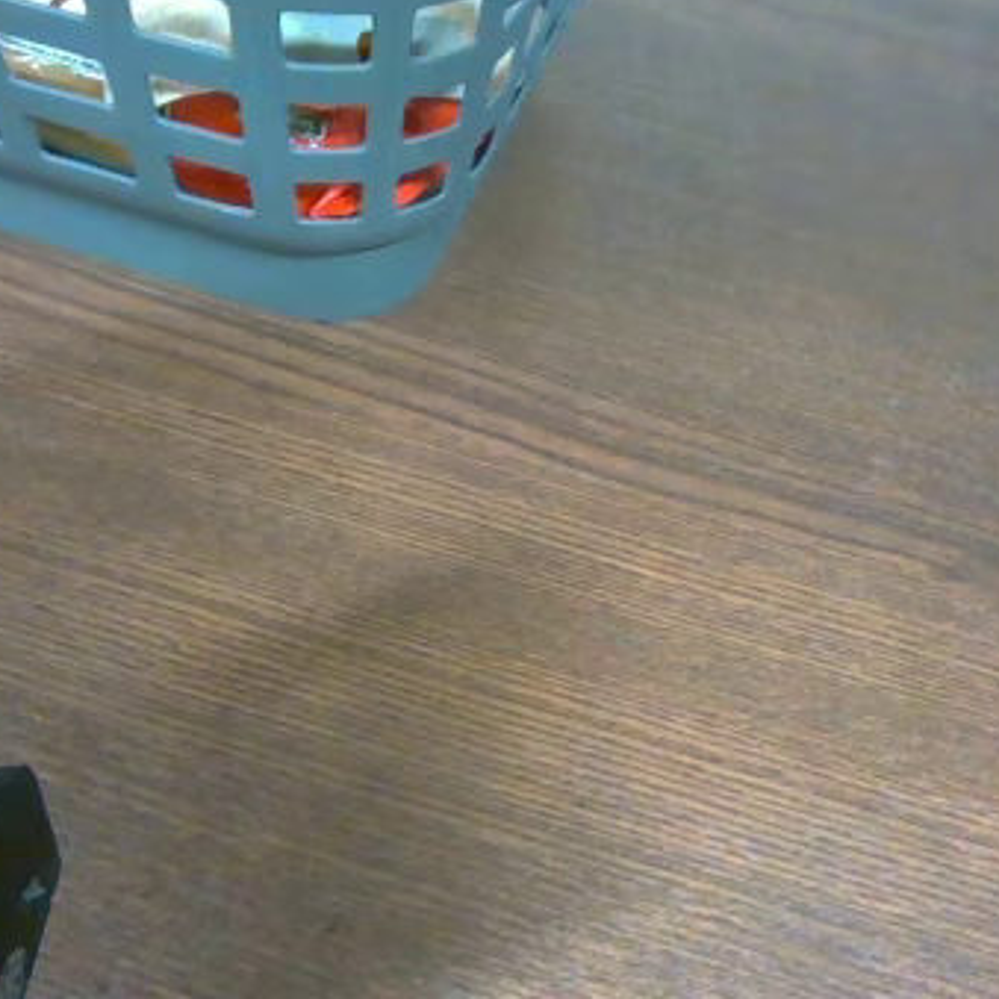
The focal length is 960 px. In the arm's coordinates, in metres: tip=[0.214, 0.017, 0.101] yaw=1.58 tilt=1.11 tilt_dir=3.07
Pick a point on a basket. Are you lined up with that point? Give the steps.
Basket: at (251, 154)
Spot straight below the gripper: below the picture
Error right in the picture ≈ -0.068 m
Error up in the picture ≈ 0.163 m
Picture right, in the arm's axes = (cos(yaw), sin(yaw)) = (cos(1.58), sin(1.58)) = (-0.009, 1.000)
Picture up, in the arm's axes = (-sin(yaw), cos(yaw)) = (-1.000, -0.009)
Move = error right · picture right + error up · picture up = -0.068 · (-0.009, 1.000) + 0.163 · (-1.000, -0.009) = (-0.162, -0.069) m
New position = tip + move = (0.214, 0.017) + (-0.162, -0.069) = (0.052, -0.052) m
Distance to move = √((-0.162)² + (-0.069)²) = 0.176 m
Lined up (within 0.02 m)? 0.176 ≥ 0.02, so no
